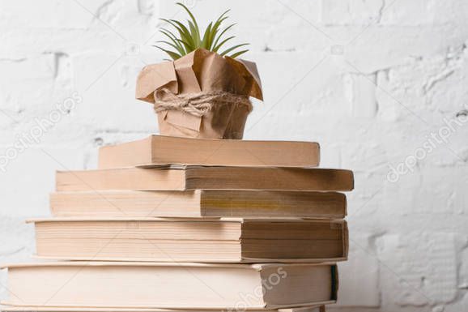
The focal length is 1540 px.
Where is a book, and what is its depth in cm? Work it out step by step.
Position in the image: (168, 286)
Opposite edges: (10, 286), (334, 286)
Span in pixels = 334 − 10 = 324 px
Real span ≈ 22.9 cm
Depth = focal length × real span / span in pixels = 1540 × 22.9 / 324 = 108.8 cm
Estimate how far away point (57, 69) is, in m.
1.312
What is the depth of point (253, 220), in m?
1.060
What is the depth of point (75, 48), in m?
1.311
